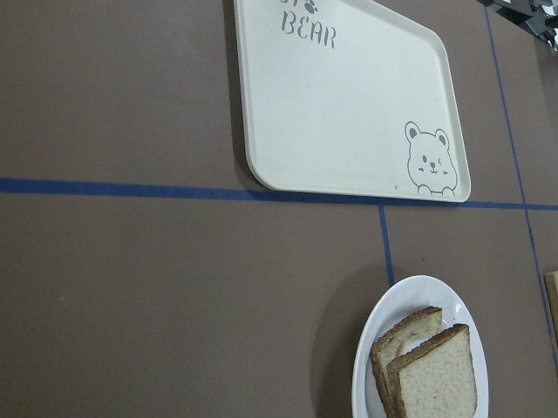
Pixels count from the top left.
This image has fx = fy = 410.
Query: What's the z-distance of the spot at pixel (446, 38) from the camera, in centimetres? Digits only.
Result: 65.7
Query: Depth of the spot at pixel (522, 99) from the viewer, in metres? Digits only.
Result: 0.797
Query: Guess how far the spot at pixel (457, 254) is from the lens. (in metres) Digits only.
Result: 0.554
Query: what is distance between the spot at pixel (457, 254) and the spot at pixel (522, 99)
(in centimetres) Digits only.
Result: 43.9
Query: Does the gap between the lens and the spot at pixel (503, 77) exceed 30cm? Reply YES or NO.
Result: YES
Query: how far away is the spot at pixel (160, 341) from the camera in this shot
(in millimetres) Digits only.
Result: 299
